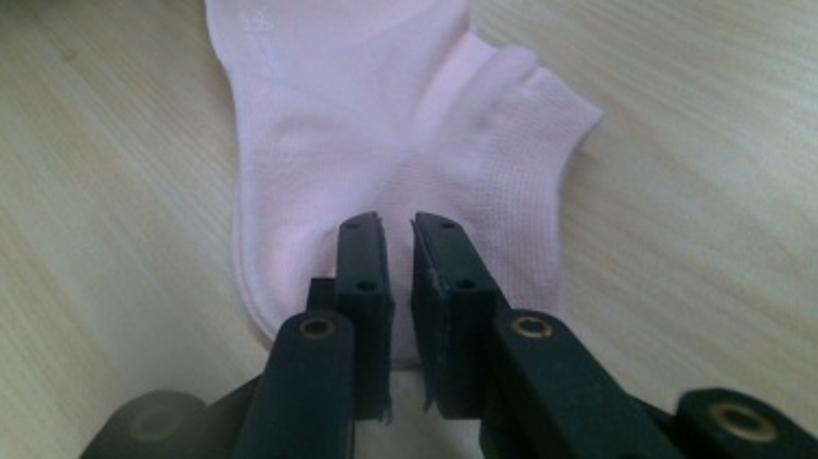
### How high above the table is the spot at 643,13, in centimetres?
0.0

